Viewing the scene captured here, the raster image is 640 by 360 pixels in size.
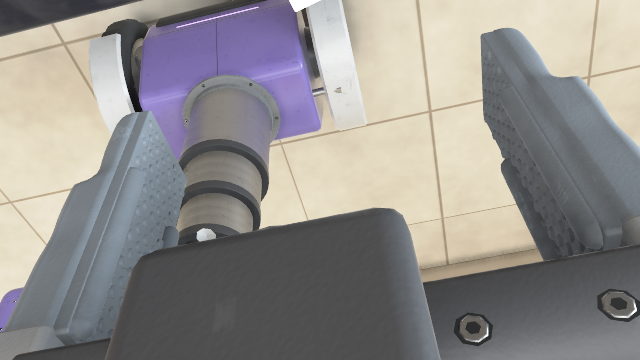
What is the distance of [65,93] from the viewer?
144.8 centimetres

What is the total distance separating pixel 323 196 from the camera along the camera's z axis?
5.691ft

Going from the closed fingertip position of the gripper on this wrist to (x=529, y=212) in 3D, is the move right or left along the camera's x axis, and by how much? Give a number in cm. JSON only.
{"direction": "right", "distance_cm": 4.8}

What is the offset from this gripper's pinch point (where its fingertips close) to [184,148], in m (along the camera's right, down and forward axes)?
(-0.237, -0.035, 0.766)

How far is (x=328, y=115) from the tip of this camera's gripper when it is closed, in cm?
138.5

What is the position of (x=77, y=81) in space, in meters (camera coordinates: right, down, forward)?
(-0.655, -0.266, 1.426)

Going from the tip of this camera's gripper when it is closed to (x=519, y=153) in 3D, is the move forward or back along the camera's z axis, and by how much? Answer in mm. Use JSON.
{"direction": "back", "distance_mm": 32}

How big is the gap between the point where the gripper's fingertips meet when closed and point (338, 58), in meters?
0.91

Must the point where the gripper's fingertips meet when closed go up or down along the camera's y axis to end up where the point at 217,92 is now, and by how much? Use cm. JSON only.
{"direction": "up", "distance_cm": 14.7}

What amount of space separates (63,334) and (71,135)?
1600 millimetres

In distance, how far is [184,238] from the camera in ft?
2.49

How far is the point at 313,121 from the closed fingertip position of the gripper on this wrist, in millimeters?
948

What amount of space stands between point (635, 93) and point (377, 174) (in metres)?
0.78

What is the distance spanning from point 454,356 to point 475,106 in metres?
1.55

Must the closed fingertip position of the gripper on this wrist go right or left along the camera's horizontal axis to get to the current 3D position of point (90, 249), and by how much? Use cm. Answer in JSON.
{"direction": "left", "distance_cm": 4.9}

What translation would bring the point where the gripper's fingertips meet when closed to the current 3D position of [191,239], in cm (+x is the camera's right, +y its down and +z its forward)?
(-18.5, 10.6, 60.4)

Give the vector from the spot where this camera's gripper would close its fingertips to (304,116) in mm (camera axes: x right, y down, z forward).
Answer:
(-32, -111, 934)

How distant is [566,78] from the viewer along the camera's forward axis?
0.12 meters

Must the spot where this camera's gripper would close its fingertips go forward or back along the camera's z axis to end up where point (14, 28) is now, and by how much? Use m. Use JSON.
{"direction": "forward", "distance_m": 0.408}

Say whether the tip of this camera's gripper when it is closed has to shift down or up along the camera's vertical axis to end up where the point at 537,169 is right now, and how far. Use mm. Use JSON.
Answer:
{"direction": "down", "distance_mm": 18}
